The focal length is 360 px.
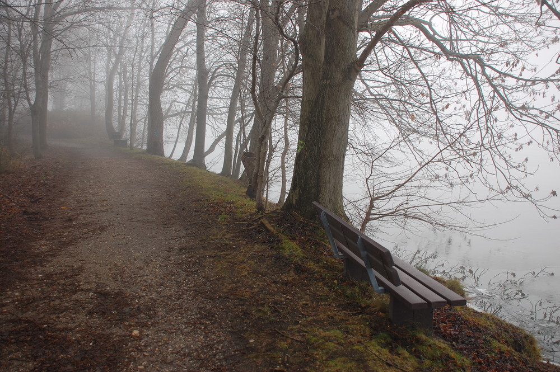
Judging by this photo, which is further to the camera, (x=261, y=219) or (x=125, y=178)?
(x=125, y=178)

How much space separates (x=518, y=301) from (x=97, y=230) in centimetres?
818

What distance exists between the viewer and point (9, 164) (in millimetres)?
9539

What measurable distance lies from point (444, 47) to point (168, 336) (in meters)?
6.71

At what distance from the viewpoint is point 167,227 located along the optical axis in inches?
235

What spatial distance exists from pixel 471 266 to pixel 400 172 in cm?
473

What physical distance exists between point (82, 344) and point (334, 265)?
9.29 feet

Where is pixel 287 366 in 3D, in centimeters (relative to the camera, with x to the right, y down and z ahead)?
(6, 134, 264)

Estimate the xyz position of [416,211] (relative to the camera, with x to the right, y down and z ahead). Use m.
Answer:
(2.63, 0.48, 6.85)

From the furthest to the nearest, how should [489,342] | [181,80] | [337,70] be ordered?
[181,80], [337,70], [489,342]

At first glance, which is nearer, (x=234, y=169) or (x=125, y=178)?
(x=125, y=178)

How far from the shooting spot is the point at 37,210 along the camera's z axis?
6.25 meters

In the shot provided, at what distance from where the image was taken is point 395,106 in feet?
27.8

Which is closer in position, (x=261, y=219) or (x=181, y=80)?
(x=261, y=219)

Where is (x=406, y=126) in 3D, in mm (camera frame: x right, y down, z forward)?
(2813, -1322, 7941)

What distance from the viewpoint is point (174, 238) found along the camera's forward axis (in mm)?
5434

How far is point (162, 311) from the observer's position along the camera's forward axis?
11.0 feet

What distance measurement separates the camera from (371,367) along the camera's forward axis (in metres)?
2.60

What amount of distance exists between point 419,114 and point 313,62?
3504 millimetres

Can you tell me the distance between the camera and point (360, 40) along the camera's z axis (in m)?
7.80

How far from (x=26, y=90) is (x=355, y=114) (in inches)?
444

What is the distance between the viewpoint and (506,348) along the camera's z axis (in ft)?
11.5

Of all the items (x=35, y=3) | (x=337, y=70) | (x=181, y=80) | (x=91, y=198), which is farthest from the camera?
(x=181, y=80)
